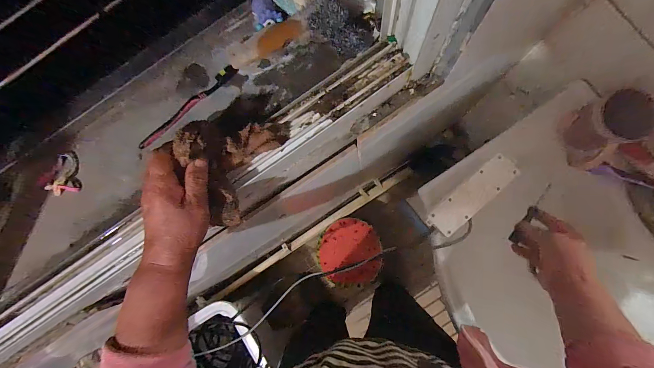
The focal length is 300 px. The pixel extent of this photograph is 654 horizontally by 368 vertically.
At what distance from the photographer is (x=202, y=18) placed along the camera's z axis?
413 millimetres

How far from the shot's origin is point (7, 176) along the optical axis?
0.42 meters

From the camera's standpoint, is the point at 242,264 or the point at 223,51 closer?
the point at 223,51

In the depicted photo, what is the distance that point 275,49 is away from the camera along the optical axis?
1.408 ft

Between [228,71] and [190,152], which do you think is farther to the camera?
[228,71]

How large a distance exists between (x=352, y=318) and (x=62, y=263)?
957 millimetres

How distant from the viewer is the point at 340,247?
42.46 inches

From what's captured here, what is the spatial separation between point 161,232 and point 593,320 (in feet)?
1.73

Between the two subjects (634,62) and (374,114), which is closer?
(374,114)

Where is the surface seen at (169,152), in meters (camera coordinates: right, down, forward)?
(-0.173, -0.034, 0.325)

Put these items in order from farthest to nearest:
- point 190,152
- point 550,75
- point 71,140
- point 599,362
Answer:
point 550,75 > point 71,140 > point 599,362 > point 190,152

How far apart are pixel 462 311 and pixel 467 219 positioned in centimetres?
17.5

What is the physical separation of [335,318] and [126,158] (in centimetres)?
94.4

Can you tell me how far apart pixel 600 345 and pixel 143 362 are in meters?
0.52

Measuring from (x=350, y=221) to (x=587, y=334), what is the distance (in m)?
0.74

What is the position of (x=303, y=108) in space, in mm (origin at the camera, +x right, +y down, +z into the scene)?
(-32, -100, 389)

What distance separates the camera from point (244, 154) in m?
0.37

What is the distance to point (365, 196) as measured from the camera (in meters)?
1.01

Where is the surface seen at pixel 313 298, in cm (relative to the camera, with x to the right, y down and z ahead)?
(-5.0, 43.8, 113.2)

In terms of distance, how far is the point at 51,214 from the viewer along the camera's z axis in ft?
1.38

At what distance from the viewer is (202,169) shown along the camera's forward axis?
1.102 feet

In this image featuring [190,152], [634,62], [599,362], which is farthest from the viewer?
[634,62]

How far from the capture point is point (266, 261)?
1.03 m
